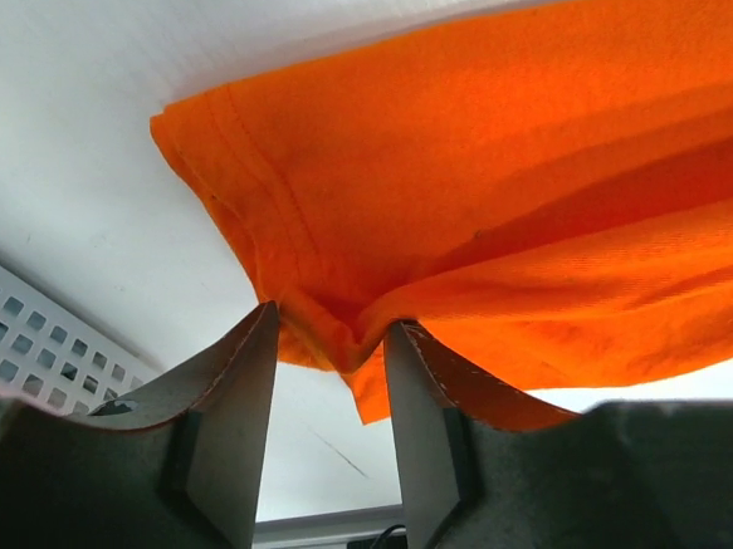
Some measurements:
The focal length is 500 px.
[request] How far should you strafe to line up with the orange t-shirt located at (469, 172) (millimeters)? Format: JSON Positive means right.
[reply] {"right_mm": 44}
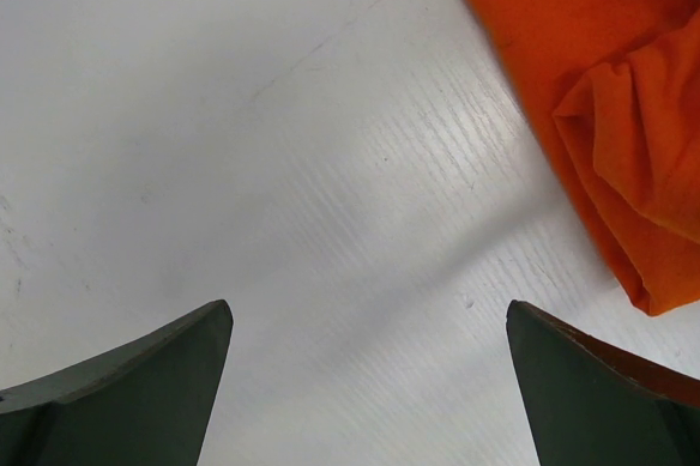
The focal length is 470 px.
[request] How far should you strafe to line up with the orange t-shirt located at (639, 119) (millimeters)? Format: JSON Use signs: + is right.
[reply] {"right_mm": 102}
